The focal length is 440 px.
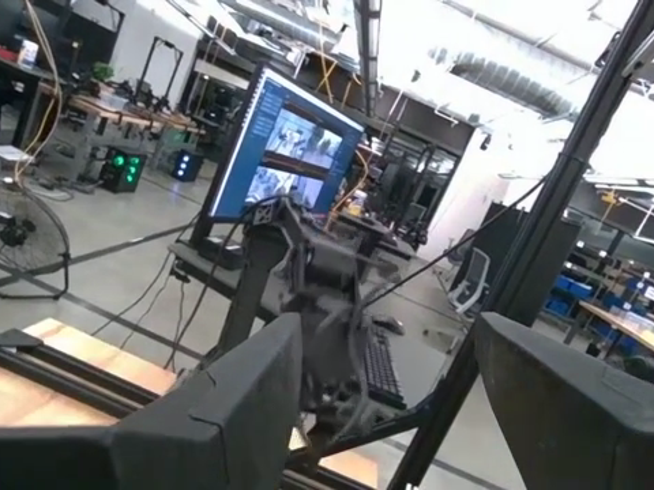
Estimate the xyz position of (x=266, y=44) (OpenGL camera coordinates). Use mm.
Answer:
(-787, 2631, -5811)

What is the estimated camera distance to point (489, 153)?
5.37m

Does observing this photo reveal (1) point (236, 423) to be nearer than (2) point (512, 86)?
Yes

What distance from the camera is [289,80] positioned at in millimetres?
1171

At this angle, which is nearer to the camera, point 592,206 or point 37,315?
point 37,315

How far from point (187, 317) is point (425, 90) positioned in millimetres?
3845

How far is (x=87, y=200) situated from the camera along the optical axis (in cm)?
457.6

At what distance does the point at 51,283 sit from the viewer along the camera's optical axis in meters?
2.83

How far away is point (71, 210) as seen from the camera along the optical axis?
162.31 inches

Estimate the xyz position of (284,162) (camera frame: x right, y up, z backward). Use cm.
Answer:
(-12.7, 24.7, -133.5)

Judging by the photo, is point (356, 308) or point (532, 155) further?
point (532, 155)

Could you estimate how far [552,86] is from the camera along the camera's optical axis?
4356mm

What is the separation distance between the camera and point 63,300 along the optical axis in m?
2.71

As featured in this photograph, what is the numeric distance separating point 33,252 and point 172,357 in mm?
997

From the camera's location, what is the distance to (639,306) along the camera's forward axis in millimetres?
4905

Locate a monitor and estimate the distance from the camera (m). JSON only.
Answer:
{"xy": [285, 143], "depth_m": 1.292}

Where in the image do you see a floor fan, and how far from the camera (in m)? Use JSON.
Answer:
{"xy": [19, 238], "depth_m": 2.530}

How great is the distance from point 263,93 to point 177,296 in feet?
8.59

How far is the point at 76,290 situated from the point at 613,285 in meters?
5.46
